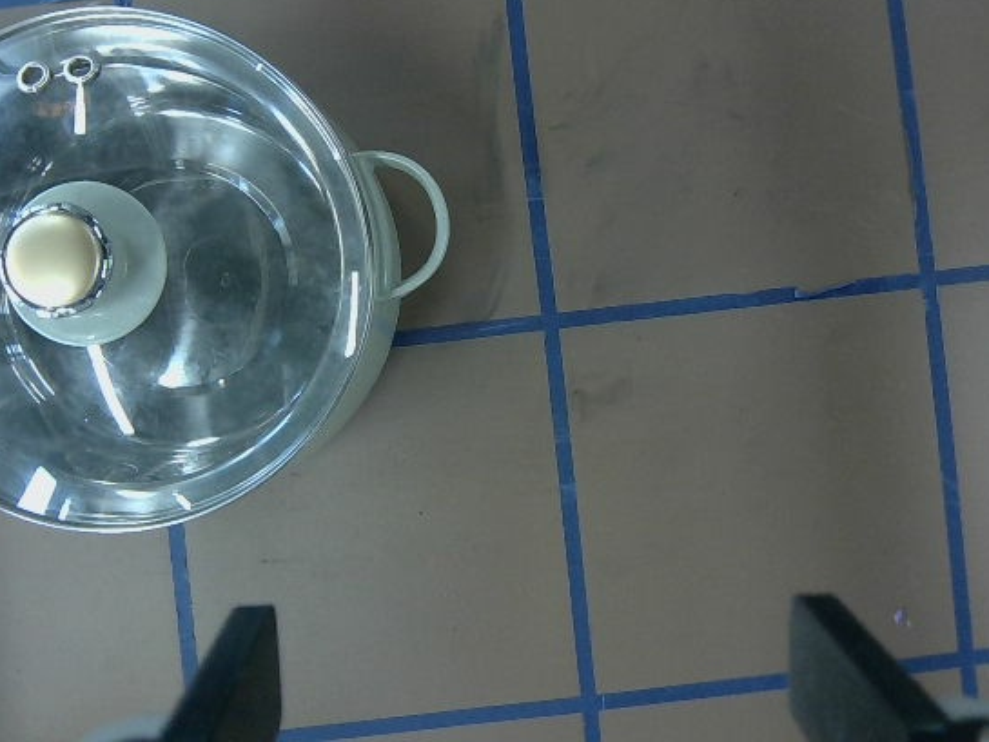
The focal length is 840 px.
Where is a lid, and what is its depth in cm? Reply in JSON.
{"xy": [127, 265], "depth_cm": 34.3}
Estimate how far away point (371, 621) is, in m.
0.519
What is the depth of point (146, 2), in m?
0.521
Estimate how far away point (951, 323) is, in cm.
52.0
